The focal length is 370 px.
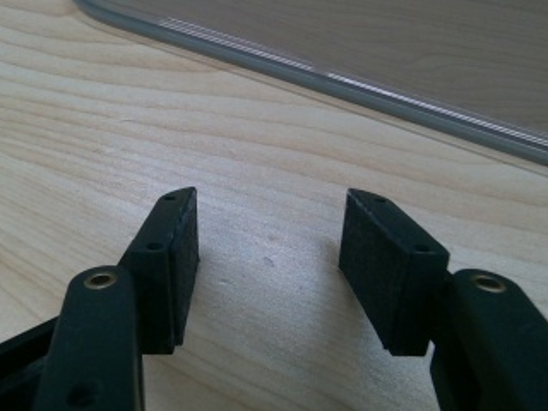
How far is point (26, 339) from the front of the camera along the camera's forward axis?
0.194 ft

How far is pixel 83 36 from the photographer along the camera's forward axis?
0.505 feet

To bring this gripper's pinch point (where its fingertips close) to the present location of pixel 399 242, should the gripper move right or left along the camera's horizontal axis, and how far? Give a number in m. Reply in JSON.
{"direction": "right", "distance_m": 0.025}

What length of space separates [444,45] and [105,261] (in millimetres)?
158

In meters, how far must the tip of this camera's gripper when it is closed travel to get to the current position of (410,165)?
0.054

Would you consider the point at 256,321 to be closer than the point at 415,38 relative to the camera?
Yes

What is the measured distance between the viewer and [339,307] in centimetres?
10.4

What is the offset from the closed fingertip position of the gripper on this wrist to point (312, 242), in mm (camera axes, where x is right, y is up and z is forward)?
(13, -5, 1)

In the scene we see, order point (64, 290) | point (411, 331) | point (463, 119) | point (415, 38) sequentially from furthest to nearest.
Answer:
1. point (415, 38)
2. point (463, 119)
3. point (64, 290)
4. point (411, 331)

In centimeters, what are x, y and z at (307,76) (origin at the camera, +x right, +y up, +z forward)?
(1.3, 5.1, 14.8)

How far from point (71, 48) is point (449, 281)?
16.3 centimetres

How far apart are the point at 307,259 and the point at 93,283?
0.063 m

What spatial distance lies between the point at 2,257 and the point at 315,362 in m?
0.094

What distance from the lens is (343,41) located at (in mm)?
159

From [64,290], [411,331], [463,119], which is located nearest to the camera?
[411,331]

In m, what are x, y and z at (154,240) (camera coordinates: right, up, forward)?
(-0.023, -0.007, 0.069)

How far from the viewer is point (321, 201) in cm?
12.1

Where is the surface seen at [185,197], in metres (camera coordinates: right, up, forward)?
(-0.021, 0.002, 0.088)

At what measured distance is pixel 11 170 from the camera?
11.8 centimetres

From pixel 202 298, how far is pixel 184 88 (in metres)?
0.083

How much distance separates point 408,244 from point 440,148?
0.075 meters

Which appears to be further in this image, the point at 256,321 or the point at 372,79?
the point at 372,79

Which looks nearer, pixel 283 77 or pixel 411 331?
pixel 411 331

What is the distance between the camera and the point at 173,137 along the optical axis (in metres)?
0.129

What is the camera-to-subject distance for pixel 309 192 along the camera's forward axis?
0.122 m

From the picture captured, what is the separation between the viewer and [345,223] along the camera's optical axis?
0.097 metres

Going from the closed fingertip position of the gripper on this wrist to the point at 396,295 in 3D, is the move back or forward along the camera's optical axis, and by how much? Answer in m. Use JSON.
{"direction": "back", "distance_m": 0.039}
